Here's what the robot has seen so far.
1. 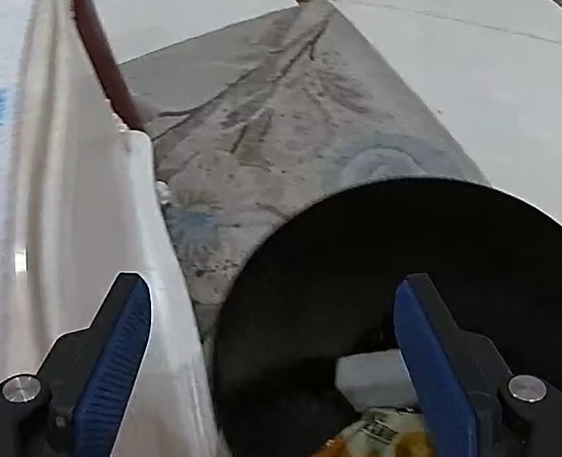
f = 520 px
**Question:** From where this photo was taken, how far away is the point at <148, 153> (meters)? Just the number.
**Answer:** 0.752

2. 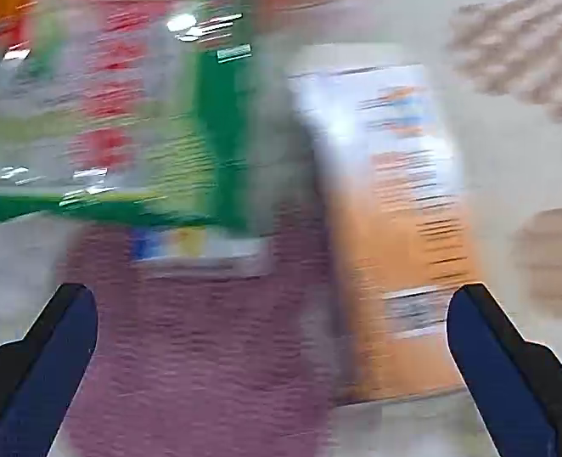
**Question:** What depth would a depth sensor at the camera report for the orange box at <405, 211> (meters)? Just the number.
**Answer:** 0.184

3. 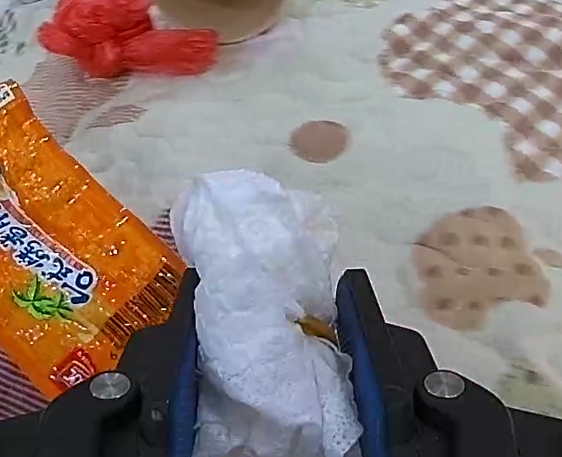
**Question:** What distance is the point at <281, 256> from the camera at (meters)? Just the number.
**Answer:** 0.111

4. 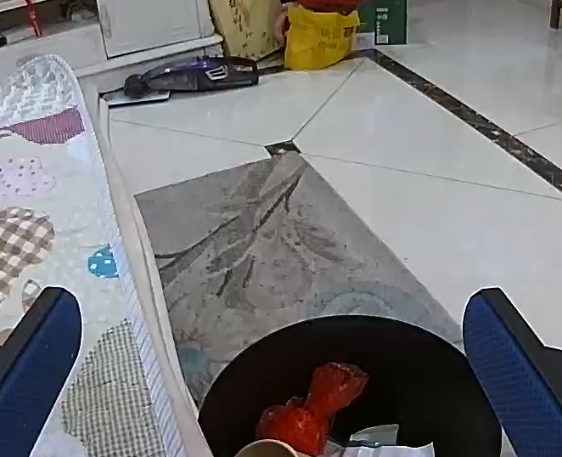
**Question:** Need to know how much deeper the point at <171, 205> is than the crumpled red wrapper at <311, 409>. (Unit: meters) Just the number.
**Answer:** 0.859

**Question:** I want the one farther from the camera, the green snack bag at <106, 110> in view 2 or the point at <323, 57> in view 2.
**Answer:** point at <323, 57> in view 2

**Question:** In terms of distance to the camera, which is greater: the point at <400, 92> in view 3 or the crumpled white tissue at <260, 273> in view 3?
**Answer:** point at <400, 92> in view 3

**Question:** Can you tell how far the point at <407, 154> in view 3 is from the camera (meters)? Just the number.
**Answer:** 0.209

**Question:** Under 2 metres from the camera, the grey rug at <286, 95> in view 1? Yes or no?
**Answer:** Yes.

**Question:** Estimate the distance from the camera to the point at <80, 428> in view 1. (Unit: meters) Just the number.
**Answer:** 0.072

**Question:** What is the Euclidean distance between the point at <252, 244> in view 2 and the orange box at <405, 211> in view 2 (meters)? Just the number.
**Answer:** 0.055

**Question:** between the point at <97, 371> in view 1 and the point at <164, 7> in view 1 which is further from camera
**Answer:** point at <164, 7> in view 1

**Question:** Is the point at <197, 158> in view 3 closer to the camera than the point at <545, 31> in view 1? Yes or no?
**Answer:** Yes.

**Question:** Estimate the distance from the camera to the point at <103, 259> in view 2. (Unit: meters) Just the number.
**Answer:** 0.206

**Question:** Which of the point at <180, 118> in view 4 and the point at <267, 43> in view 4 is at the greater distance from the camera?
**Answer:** point at <267, 43> in view 4

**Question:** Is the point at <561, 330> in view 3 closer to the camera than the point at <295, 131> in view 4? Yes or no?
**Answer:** Yes.

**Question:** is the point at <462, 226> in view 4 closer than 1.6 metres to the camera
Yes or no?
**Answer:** Yes.

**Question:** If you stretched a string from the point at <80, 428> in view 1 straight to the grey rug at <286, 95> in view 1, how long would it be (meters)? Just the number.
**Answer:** 0.987

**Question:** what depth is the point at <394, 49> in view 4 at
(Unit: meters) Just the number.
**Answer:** 2.041

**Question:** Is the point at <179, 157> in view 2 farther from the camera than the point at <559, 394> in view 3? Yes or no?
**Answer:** Yes.

